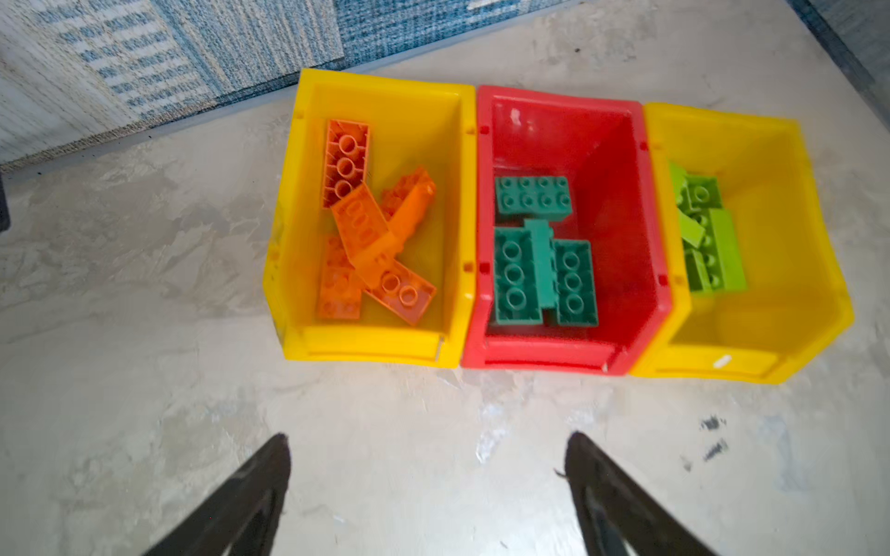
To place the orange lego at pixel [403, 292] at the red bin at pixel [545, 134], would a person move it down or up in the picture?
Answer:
up
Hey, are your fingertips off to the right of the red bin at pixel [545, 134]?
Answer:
no
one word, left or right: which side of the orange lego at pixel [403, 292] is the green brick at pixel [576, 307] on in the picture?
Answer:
right
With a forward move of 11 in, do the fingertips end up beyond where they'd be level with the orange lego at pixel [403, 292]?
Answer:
yes
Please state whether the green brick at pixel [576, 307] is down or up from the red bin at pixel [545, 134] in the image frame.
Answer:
down
